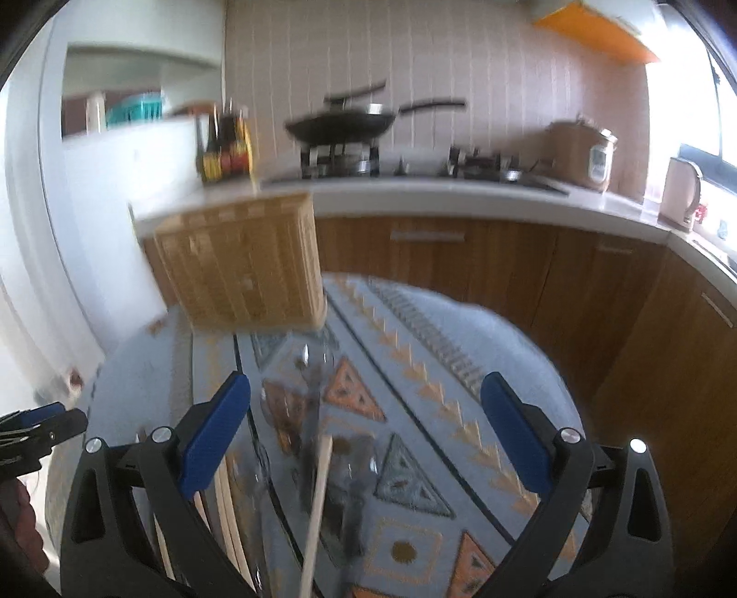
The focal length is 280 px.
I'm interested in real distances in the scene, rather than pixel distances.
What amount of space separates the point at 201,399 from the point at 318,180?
0.491 metres

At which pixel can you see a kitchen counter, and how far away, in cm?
[461, 193], 46.9 cm

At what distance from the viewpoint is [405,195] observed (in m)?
0.479

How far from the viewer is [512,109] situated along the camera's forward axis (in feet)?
2.664

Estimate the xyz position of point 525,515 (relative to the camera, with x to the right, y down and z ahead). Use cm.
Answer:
(11.7, 16.0, 14.0)

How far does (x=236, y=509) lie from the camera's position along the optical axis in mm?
154

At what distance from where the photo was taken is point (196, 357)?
0.290 m

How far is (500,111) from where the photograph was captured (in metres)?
0.824

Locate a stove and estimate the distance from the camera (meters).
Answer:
(349, 165), 0.697 meters

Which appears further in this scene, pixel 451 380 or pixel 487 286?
pixel 487 286

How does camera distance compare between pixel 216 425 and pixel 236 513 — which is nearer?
pixel 216 425

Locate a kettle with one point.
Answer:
(682, 193)

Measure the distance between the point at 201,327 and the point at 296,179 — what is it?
42.3cm

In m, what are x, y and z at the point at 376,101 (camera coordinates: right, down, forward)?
(0.031, -0.724, 0.855)

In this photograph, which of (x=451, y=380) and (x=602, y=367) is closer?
(x=451, y=380)

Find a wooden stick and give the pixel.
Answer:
(318, 506)

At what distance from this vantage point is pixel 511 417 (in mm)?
80

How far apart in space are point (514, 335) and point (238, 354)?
1.075ft

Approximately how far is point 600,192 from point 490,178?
0.563 meters

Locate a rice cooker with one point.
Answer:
(581,152)

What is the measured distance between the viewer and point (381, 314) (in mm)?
344

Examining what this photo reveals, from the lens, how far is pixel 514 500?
153 mm
